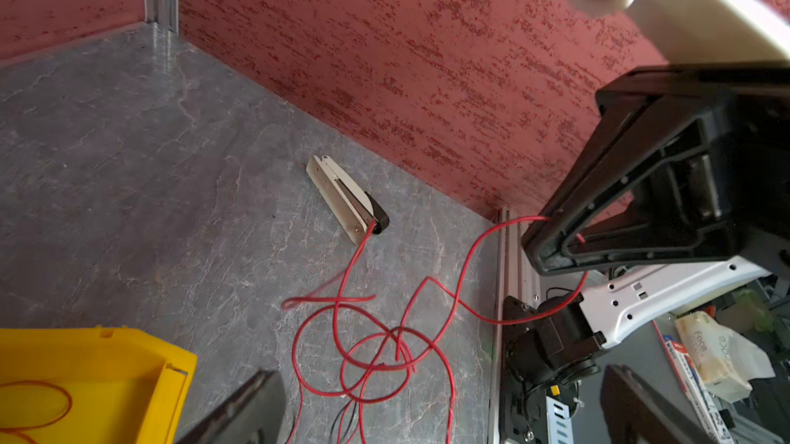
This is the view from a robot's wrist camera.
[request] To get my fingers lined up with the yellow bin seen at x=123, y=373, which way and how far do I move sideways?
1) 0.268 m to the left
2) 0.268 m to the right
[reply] 1
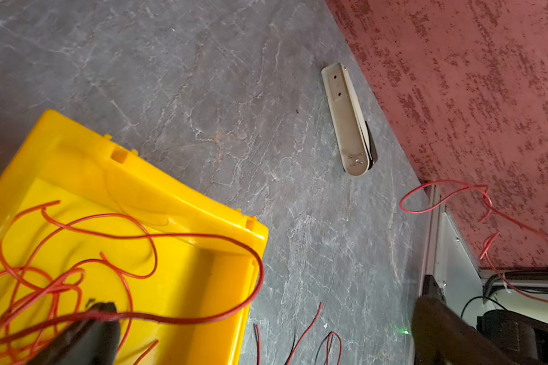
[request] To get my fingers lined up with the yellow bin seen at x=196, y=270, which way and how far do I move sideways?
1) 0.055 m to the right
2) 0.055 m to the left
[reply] 2
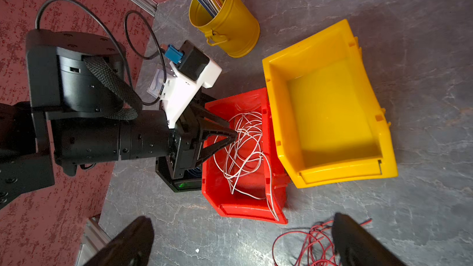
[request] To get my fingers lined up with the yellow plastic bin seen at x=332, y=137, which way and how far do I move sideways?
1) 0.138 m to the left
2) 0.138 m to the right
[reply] 2
